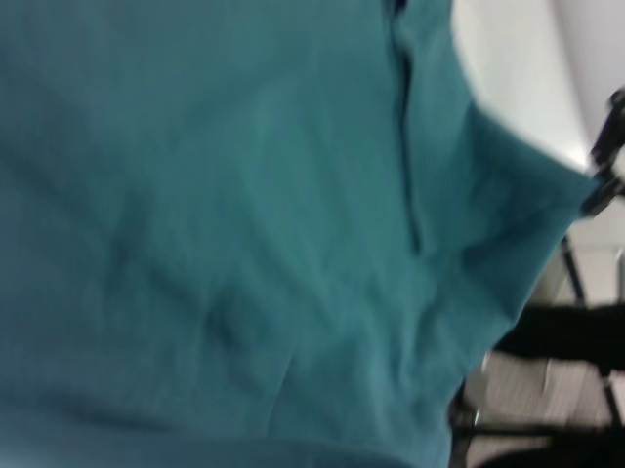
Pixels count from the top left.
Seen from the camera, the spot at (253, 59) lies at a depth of 29.6 cm.
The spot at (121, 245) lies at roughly 22.4 cm from the camera.
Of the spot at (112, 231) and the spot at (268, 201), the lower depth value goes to the spot at (112, 231).
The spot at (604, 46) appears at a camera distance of 69.4 cm.
